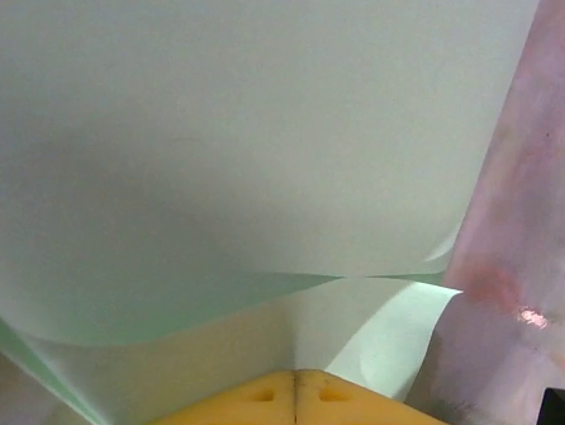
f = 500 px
Does pixel column 72, row 97 lie farther from the camera than pixel column 531, row 151?

no

How far back from the lens is pixel column 506, row 350? No need to be exact. Reply in plain English.

It's 177 millimeters away.

Estimate the real-world distance between pixel column 72, row 97 and pixel column 174, row 142. No need to be exact. Reply in plain English.

Straight line: 14 millimeters.

How far apart, point to point, are pixel column 531, row 151 and pixel column 180, row 112? No need to be exact. Reply in plain English.

About 123 millimeters.

At what distance from the camera does pixel column 174, row 142 appear? No need to be exact. Reply in plain English.

About 66 millimeters.

Quick one: depth of pixel column 442, row 132? No need to be exact. Reply in plain English.

Somewhere near 111 millimeters.

How far from the camera would you say pixel column 539, row 383 is? No need to be exact. Reply in plain English.

218 millimeters, roughly.

Taking 200 millimeters as the threshold, is pixel column 180, row 112 beyond it from the camera?

no

